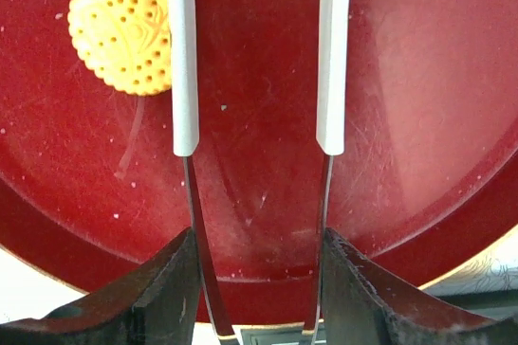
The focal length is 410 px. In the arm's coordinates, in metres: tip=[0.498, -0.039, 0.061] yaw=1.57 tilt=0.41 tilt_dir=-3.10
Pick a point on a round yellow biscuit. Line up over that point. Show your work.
Round yellow biscuit: at (120, 31)
Going straight down, the gripper lands at: (262, 176)
Gap right in the image: about -0.053 m
Gap up in the image: about 0.066 m
Image right, in the arm's axes = (cos(yaw), sin(yaw)) = (cos(1.57), sin(1.57)) = (0.001, 1.000)
Image up, in the arm's axes = (-sin(yaw), cos(yaw)) = (-1.000, 0.001)
Move = gap right * image right + gap up * image up = -0.053 * (0.001, 1.000) + 0.066 * (-1.000, 0.001) = (-0.066, -0.053) m
New position = tip + move = (0.498, -0.039) + (-0.066, -0.053) = (0.432, -0.092) m
Length of the move = sqrt((-0.066)^2 + (-0.053)^2) = 0.085 m
Lined up before the move (within 0.02 m)? 0.085 >= 0.02, so no
